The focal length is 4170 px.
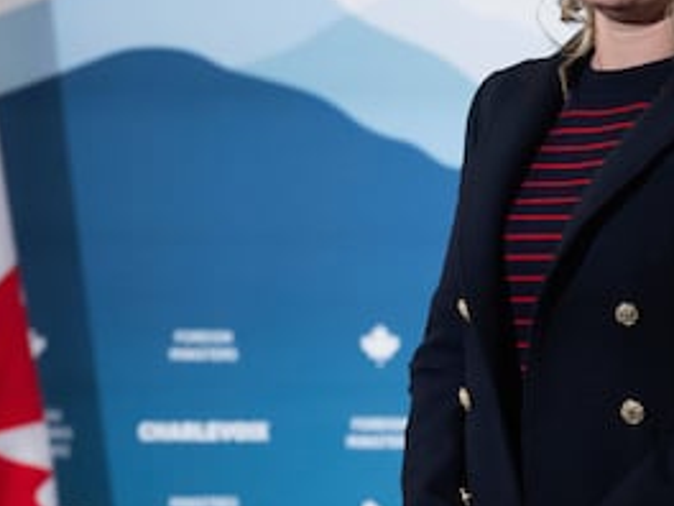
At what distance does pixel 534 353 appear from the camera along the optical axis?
12.2 feet

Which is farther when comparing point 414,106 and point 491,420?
point 414,106

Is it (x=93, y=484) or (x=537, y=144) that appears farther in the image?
(x=93, y=484)

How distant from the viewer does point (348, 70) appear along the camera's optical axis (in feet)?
26.6

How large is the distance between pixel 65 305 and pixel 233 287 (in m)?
0.33

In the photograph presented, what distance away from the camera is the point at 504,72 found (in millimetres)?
4192

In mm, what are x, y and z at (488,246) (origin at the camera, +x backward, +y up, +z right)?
(-3810, 6, 139)

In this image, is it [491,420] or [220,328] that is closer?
[491,420]

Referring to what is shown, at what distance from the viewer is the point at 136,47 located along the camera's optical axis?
8.16 metres

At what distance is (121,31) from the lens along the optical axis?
322 inches

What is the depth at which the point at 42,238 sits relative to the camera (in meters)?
8.16

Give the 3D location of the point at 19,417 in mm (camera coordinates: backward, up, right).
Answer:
(-7609, -299, -578)

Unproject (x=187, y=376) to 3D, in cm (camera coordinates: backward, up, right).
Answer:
(-808, -24, -29)

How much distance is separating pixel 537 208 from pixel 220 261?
4293 millimetres

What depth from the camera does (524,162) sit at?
3901 mm

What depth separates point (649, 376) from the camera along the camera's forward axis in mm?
3650

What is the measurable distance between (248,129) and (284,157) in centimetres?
9

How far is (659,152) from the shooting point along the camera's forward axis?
365 cm

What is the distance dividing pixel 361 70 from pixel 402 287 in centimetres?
43

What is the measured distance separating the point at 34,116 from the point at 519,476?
4.56 metres

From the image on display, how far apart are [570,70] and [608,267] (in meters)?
0.40
